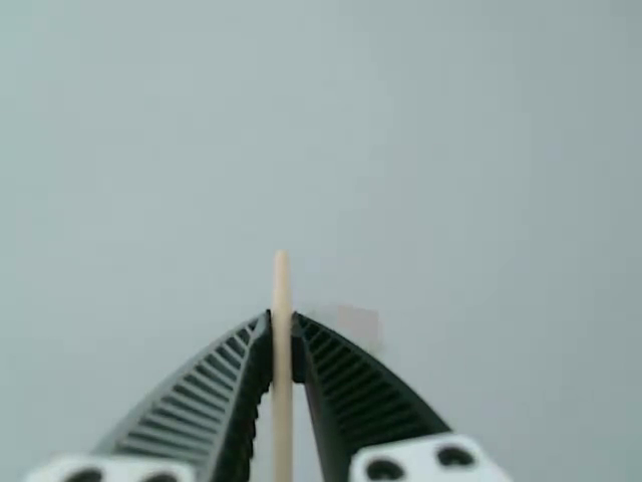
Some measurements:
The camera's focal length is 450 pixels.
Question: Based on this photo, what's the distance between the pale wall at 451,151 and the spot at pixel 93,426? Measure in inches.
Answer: About 15.1in.

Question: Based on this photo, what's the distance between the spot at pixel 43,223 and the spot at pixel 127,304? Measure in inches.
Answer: About 3.9in.

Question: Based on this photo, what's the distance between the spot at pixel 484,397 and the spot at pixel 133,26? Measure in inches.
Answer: About 18.0in.

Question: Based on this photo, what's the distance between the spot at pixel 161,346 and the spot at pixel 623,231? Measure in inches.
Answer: About 17.5in.

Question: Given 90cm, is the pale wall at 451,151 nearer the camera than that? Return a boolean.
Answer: True

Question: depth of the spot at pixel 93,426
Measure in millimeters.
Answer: The camera is 341mm from the spot at pixel 93,426.

